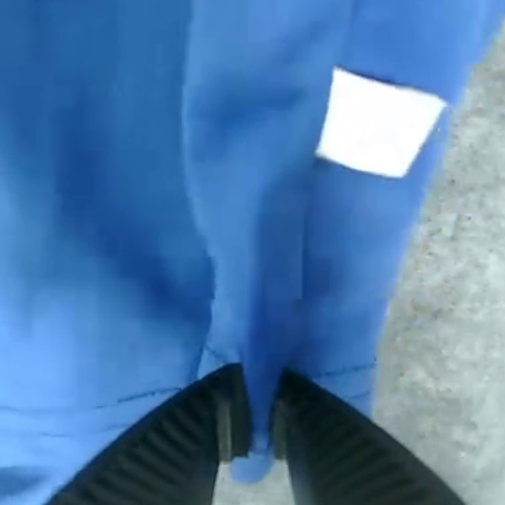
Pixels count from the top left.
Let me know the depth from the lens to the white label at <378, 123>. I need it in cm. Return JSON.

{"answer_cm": 11.8}

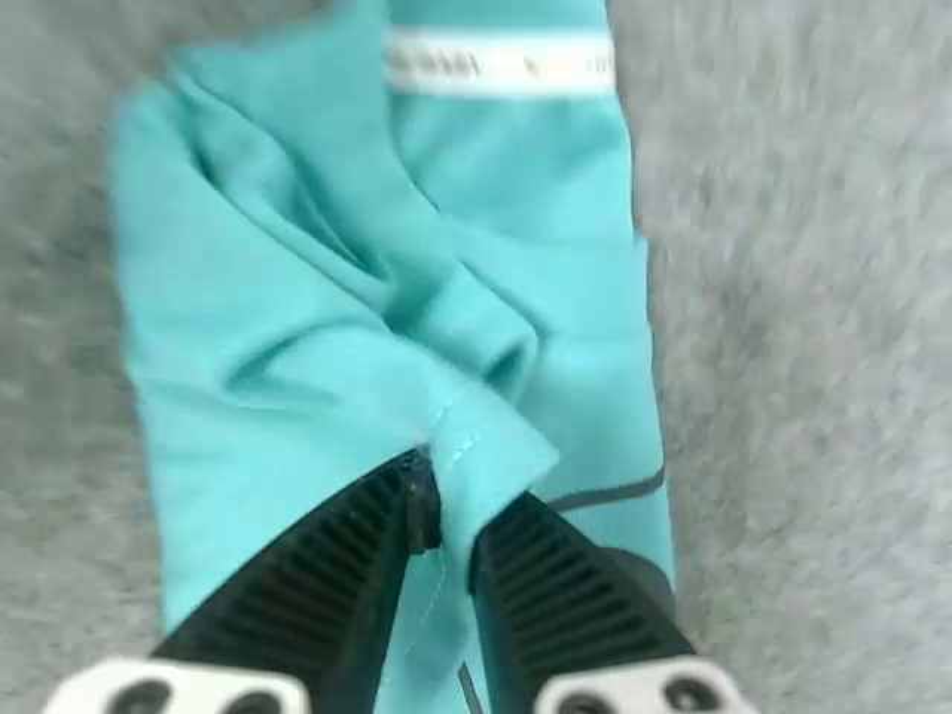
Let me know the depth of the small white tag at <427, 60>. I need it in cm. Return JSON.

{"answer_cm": 13.1}

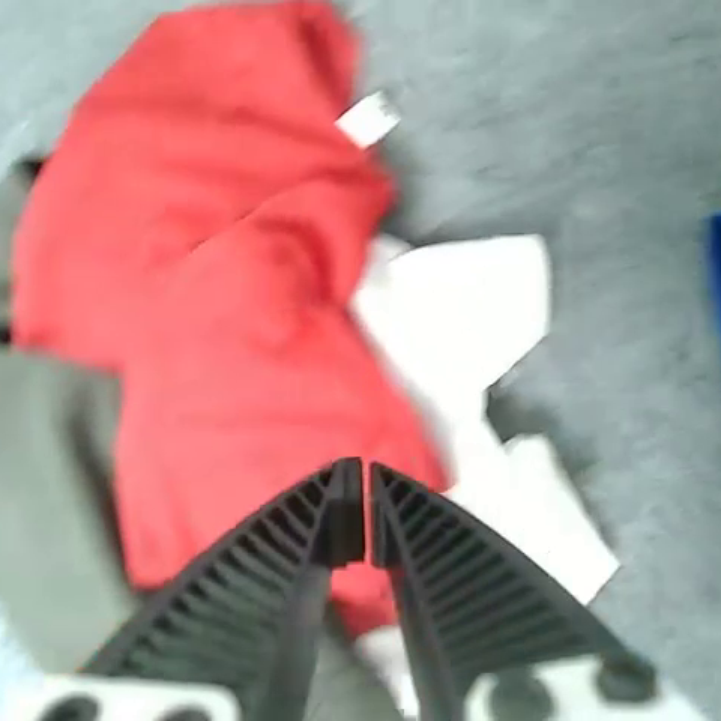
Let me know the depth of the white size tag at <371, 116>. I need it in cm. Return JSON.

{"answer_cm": 25.5}

